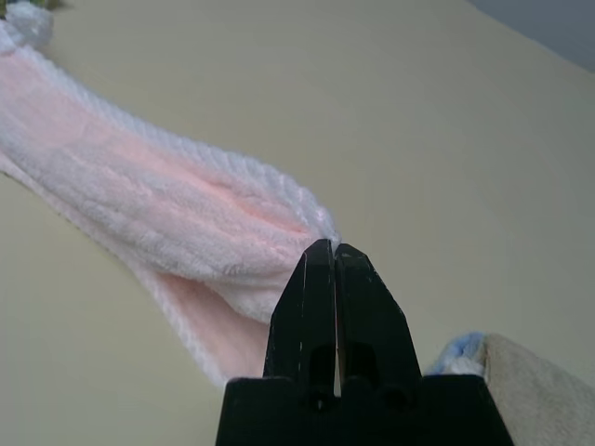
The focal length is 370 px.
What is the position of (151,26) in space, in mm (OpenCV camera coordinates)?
(-174, -244, 440)

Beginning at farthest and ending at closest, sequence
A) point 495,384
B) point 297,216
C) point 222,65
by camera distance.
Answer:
point 222,65 > point 495,384 > point 297,216

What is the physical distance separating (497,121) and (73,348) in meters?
0.555

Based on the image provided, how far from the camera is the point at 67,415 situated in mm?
199

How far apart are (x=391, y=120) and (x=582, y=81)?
495mm

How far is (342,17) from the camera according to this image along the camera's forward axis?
1.912ft

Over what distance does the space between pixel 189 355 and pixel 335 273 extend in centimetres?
16.5

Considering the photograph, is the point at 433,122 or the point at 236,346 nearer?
the point at 236,346

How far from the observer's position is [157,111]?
356 mm

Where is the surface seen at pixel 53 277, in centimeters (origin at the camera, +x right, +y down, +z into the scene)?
(-15.8, 3.4, 23.7)

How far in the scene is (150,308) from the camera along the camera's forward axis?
242 millimetres

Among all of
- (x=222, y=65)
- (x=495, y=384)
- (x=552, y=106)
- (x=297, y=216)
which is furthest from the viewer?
(x=552, y=106)

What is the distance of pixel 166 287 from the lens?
241 mm

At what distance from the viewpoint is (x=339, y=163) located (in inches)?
14.75

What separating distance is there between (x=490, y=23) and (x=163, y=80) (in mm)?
697

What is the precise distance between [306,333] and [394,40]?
613mm

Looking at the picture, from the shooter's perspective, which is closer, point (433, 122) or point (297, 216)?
point (297, 216)

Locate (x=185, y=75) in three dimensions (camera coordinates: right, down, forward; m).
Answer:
(-0.119, -0.166, 0.399)

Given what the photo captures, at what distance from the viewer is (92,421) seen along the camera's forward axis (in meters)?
0.200

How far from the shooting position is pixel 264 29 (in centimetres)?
49.9

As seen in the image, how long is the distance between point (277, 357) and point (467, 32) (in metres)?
0.786

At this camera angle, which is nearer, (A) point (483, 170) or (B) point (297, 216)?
(B) point (297, 216)

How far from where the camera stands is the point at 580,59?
76.3 cm
